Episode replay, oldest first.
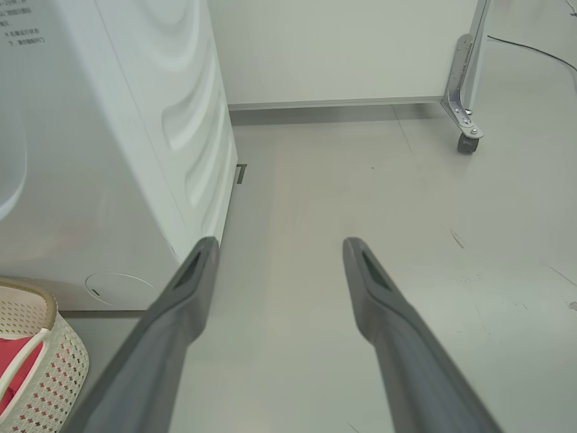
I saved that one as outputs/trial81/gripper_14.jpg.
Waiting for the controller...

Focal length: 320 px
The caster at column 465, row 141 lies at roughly 798 millimetres from the camera.
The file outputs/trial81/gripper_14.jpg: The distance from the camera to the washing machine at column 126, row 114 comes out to 279 millimetres.
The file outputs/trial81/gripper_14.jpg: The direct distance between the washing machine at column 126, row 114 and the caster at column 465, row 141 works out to 783 millimetres.
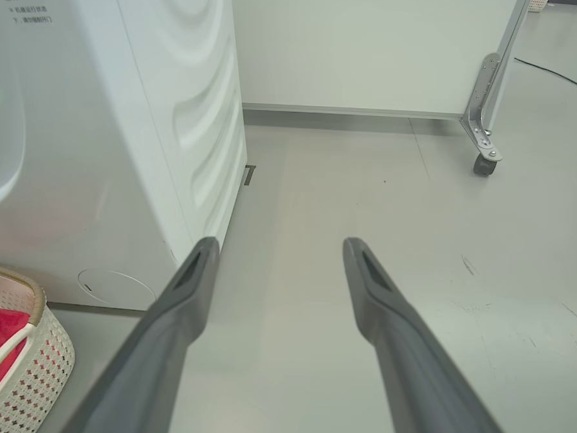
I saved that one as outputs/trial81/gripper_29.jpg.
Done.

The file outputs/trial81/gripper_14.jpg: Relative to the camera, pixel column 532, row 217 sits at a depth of 655 millimetres.
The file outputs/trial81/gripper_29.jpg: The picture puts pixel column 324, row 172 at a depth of 773 millimetres.
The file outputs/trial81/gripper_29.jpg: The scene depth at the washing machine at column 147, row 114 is 278 millimetres.
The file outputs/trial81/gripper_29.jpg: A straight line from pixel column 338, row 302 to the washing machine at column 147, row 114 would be 397 millimetres long.
